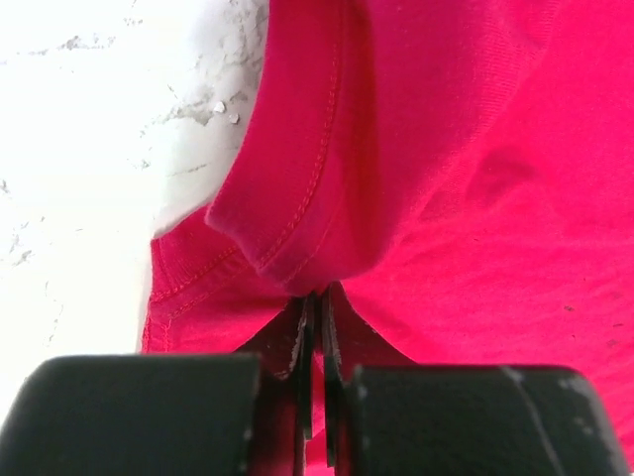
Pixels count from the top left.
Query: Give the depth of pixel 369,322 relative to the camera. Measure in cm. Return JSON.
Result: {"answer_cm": 17.7}
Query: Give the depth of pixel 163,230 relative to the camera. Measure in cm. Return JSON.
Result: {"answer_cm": 13.2}
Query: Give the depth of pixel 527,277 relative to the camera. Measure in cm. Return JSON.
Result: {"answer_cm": 18.5}
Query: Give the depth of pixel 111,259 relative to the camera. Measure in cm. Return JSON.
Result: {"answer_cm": 13.2}
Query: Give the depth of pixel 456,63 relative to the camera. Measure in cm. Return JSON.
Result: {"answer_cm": 11.9}
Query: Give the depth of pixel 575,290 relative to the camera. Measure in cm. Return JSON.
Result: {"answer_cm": 19.8}
